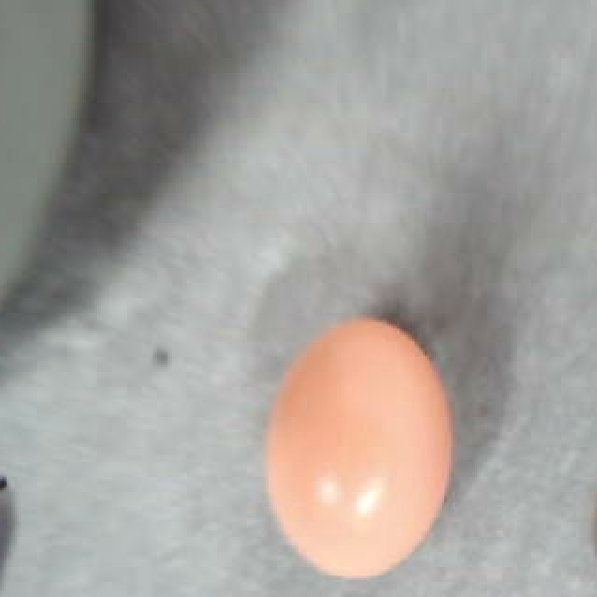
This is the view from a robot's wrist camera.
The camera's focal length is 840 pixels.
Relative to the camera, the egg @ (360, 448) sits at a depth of 0.182m.
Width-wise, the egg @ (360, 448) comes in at 0.042m.
